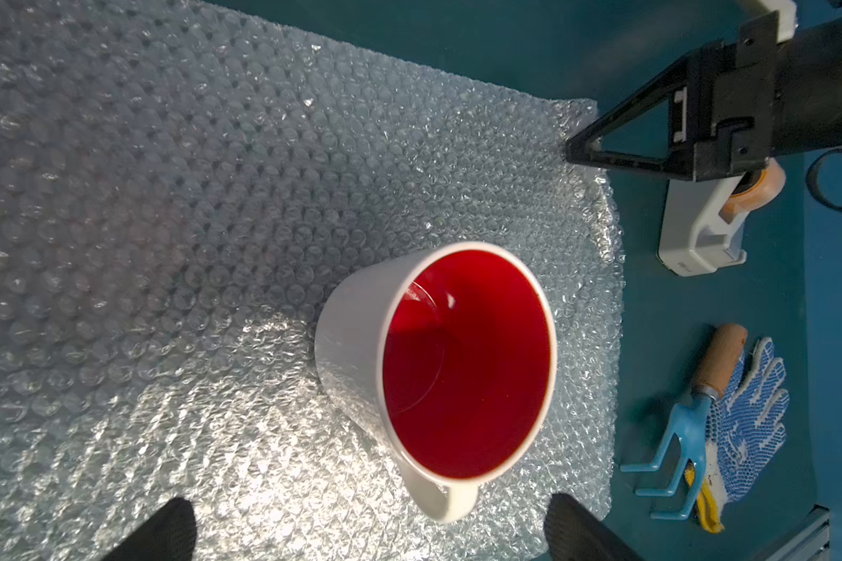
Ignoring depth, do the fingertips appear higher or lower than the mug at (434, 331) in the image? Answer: The fingertips are lower in the image.
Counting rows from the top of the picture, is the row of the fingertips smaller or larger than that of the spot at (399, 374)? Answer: The row number is larger for the fingertips.
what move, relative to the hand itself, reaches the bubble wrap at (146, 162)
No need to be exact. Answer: To get to the bubble wrap at (146, 162): 97 mm to the left, 62 mm up and 98 mm forward.
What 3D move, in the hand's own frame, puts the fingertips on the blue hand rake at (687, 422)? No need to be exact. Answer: The hand-frame displacement from the fingertips to the blue hand rake at (687, 422) is 272 mm to the right, 151 mm down and 161 mm forward.
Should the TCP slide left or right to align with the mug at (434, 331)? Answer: Right, judging by the image.
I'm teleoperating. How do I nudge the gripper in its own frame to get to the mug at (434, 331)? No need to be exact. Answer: The fingertips will meet the mug at (434, 331) after a gripper-frame move of 38 mm to the right, 32 mm down and 115 mm forward.
